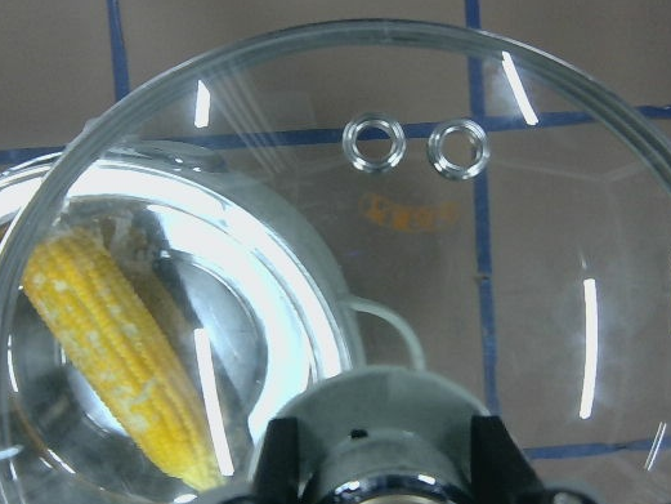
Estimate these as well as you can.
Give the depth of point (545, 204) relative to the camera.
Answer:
402 millimetres
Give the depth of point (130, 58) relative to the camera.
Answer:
401 millimetres
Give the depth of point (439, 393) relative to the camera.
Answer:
152 millimetres
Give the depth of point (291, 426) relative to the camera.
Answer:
151 millimetres
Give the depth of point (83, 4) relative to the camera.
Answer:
397 millimetres
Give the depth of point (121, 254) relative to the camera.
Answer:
319 millimetres
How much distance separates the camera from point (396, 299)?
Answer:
420 millimetres
